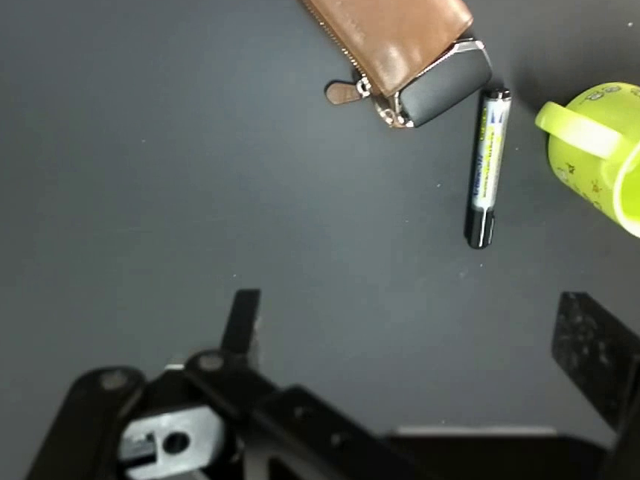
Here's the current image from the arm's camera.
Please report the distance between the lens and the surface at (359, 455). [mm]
82 mm
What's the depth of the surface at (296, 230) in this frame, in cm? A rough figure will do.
45 cm
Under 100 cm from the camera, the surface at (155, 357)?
Yes
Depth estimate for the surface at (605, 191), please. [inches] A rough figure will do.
14 in
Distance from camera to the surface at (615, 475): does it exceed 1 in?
Yes
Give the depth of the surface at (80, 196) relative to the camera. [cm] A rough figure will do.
41 cm
